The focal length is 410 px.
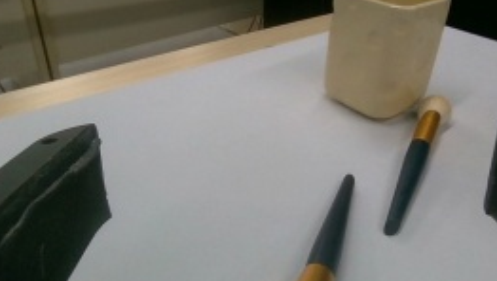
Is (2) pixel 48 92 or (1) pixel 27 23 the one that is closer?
(2) pixel 48 92

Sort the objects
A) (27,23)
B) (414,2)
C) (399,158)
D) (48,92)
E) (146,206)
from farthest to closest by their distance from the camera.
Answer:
(27,23), (48,92), (414,2), (399,158), (146,206)

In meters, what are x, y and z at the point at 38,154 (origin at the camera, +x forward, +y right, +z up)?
(0.077, -0.039, -0.003)

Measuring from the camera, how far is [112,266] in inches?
9.53

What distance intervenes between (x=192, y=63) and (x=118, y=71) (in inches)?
3.59

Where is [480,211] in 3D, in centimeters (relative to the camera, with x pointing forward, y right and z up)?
(28.7, 16.2, -4.9)

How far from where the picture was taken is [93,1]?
1.414 metres

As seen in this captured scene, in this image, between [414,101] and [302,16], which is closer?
[414,101]

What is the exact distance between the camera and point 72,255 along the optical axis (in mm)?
79

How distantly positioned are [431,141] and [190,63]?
311mm

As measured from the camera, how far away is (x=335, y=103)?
1.323 ft

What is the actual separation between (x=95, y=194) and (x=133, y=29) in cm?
158.3

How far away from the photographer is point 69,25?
1.407 m

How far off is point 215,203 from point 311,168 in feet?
0.271

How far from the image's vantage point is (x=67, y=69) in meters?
1.476

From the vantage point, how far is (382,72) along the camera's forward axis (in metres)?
0.347

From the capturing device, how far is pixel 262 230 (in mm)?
268
